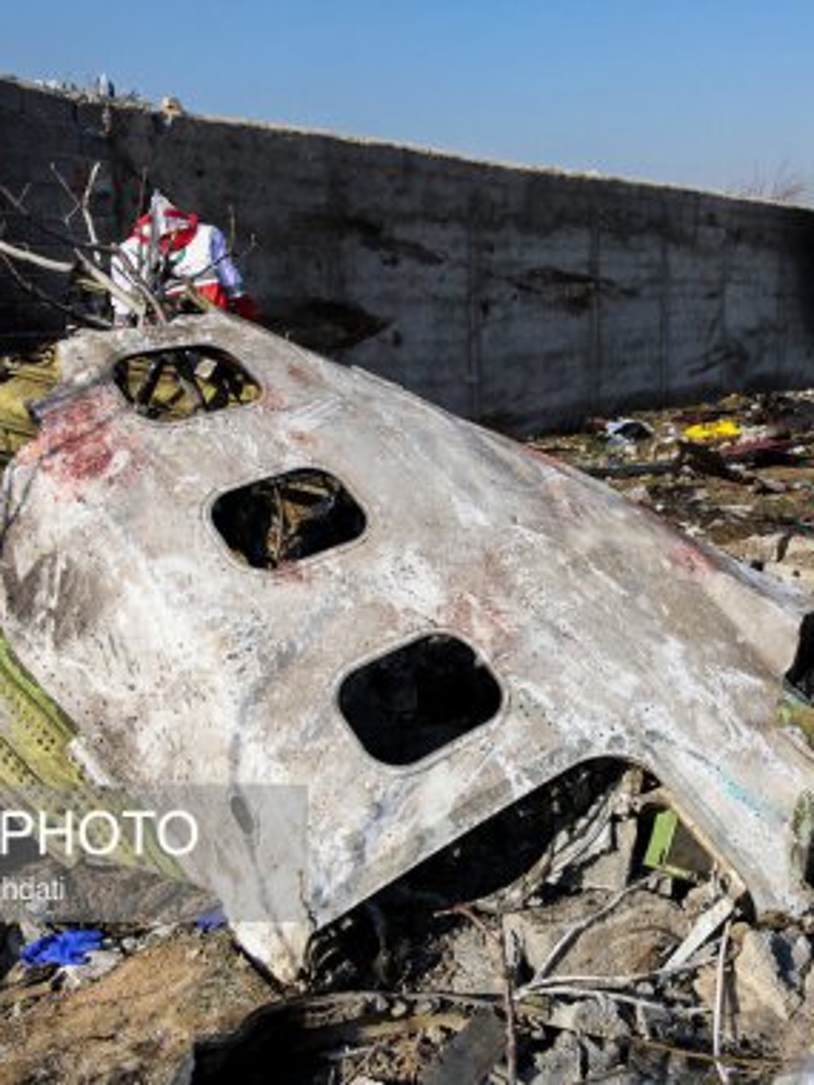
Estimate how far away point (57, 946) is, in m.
2.926
